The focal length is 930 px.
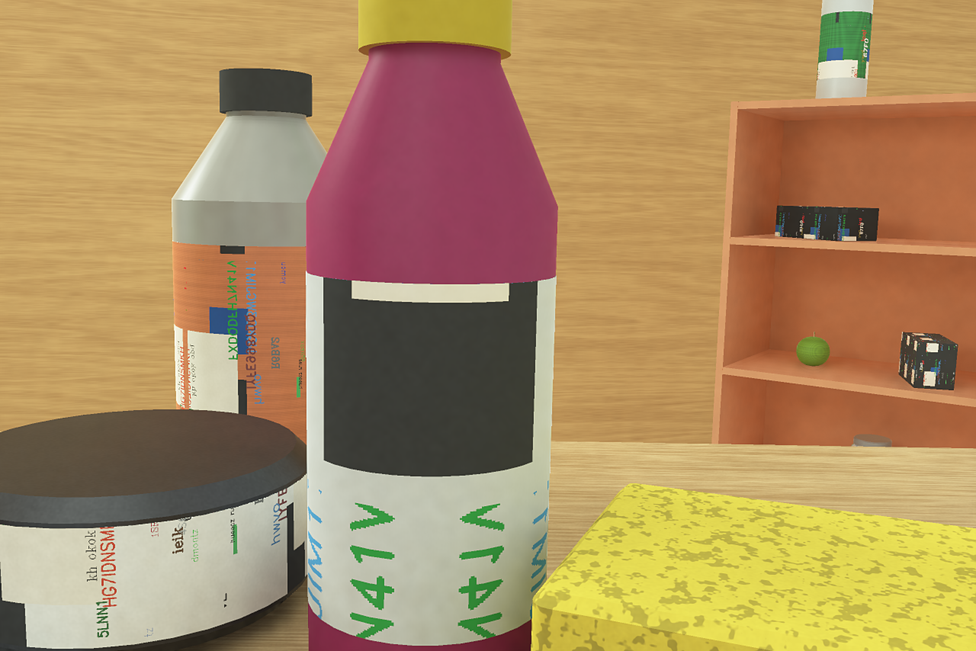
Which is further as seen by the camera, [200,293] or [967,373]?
[967,373]

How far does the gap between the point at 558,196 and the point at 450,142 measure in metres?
2.46

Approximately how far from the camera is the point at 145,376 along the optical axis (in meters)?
2.46

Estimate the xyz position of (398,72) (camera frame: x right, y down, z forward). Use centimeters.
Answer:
(-1.6, -4.6, 17.2)

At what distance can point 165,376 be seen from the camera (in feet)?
8.10

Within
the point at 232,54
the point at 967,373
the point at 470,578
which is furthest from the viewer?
the point at 232,54

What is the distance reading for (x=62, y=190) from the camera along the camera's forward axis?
2358mm

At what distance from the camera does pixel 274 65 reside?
2.41 metres

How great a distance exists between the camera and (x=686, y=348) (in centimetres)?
273.0

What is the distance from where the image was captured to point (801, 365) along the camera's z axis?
1863 millimetres

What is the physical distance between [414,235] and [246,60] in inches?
94.69

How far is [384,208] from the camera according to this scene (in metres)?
0.16

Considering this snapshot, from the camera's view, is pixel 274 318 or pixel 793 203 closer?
pixel 274 318

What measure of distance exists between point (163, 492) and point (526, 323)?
0.08m

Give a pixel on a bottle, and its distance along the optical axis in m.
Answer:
[429,344], 0.167 m

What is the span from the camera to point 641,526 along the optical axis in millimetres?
179

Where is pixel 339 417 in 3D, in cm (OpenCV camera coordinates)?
(-2.8, 1.7, 17.4)

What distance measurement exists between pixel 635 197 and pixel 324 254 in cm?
252.8
